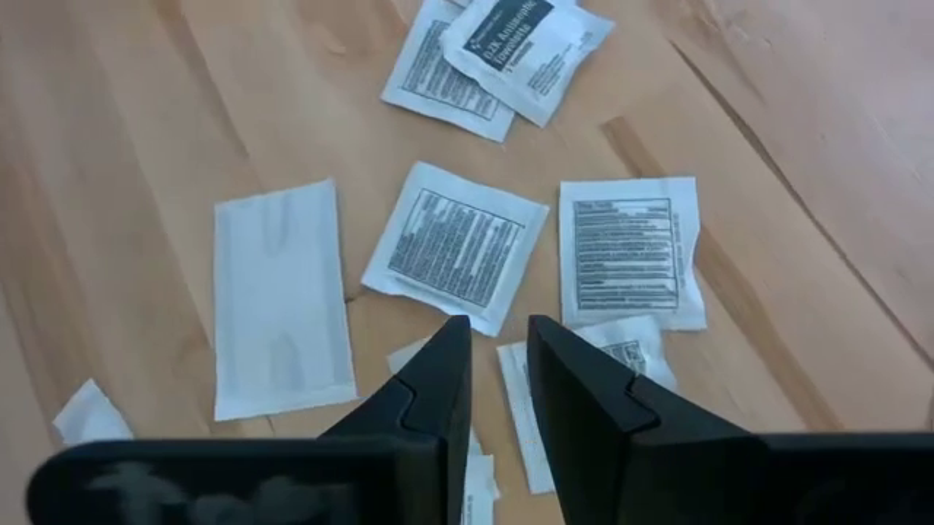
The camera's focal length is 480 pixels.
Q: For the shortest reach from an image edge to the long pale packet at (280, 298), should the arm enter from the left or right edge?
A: left
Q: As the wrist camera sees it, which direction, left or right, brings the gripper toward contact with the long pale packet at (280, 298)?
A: left
